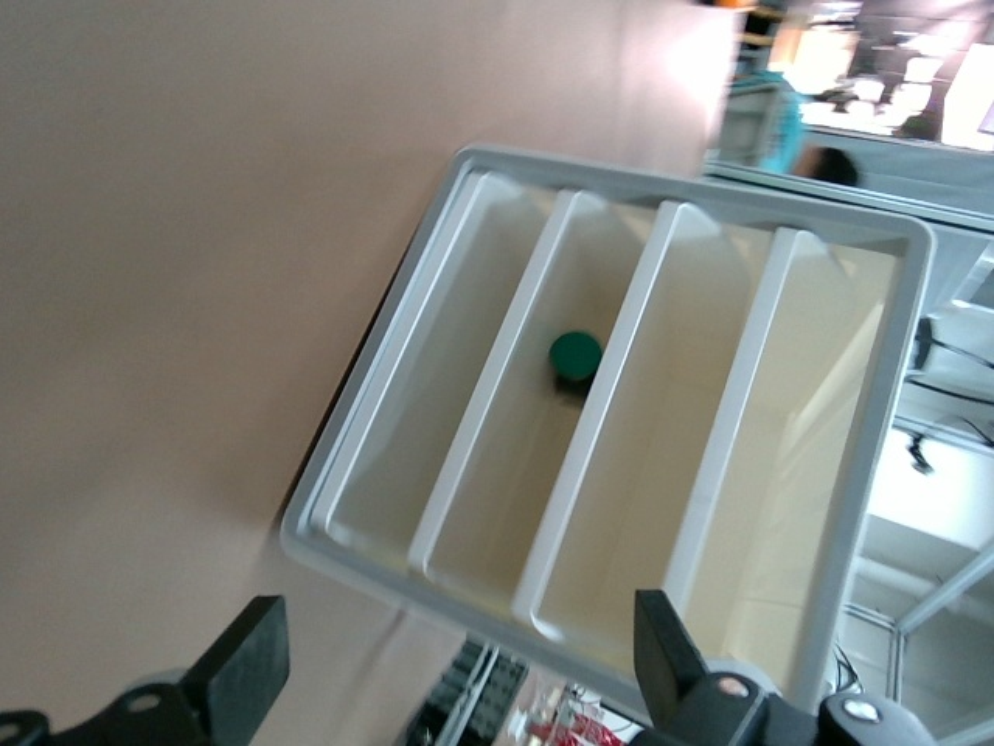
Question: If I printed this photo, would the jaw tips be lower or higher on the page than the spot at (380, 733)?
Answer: higher

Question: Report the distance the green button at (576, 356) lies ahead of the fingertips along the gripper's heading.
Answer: 28.9 centimetres

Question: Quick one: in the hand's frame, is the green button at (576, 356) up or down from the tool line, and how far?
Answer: up: 5.4 centimetres

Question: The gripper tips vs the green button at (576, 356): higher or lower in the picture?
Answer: lower

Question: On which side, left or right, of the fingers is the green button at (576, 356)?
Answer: right

